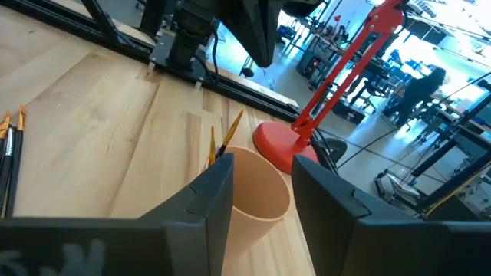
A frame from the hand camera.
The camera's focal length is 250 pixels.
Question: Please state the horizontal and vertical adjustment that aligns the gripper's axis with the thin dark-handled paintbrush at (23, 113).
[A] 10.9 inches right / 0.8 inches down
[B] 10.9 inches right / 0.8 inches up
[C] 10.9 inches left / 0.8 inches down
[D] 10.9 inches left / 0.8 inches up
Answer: C

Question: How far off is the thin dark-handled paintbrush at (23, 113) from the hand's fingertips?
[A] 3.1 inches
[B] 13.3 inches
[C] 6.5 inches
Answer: B

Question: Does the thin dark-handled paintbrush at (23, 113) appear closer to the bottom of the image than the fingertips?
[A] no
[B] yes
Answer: A

